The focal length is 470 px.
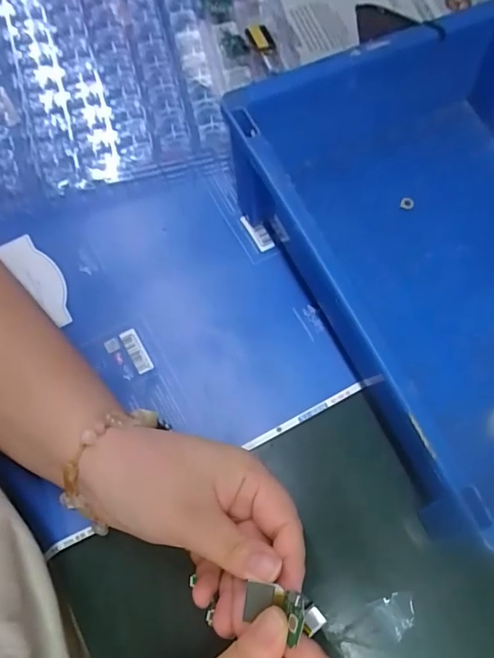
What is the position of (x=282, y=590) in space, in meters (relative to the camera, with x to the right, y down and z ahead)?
(0.016, 0.123, 0.190)

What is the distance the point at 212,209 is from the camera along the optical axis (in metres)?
0.391

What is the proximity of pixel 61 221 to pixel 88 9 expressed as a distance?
0.588ft

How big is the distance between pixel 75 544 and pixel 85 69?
1.161 ft

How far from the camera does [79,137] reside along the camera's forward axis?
43.1cm

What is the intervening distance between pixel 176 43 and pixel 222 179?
4.75 inches

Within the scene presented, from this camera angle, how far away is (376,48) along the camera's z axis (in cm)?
35.8

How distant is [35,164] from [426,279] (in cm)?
29.3

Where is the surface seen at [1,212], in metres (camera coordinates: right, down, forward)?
(-0.167, -0.062, 0.406)

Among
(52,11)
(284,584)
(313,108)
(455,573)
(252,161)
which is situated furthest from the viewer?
(52,11)

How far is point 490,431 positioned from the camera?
27.0 cm

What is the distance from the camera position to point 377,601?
0.239 meters

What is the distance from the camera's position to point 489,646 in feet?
0.720

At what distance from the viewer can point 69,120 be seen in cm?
44.2

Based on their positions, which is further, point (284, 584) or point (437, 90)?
point (437, 90)

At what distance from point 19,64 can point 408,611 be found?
1.606ft

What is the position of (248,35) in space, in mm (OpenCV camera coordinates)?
(10, -189, 440)

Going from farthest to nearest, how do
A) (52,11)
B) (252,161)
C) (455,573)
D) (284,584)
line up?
(52,11), (252,161), (455,573), (284,584)

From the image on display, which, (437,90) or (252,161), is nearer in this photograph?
(252,161)

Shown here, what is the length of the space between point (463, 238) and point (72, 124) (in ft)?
0.976

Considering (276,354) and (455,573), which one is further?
(276,354)

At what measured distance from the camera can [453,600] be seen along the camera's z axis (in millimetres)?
234

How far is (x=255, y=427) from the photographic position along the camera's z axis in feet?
1.007
